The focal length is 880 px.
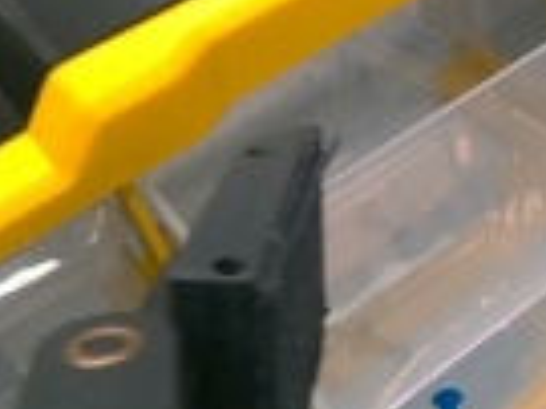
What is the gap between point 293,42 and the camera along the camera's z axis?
6.31 inches

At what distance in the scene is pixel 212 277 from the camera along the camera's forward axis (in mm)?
74

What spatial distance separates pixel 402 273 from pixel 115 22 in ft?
0.245

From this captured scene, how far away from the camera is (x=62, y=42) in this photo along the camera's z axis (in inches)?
6.20

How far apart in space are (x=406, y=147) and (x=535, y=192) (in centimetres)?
4.4

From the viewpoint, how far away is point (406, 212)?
16.9 centimetres

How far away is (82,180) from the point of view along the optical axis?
14.7 centimetres

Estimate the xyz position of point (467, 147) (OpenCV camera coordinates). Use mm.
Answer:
(38, -11, 166)

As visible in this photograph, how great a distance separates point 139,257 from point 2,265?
29mm

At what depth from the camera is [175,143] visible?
0.501ft

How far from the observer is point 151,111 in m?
0.148

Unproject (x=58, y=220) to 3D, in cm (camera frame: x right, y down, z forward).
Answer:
(-3.4, 0.2, 14.8)

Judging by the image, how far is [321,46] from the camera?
0.165 metres

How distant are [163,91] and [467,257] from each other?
0.257 ft

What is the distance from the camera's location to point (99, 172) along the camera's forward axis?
147mm

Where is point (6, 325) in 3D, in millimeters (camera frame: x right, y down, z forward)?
(-45, 20, 159)
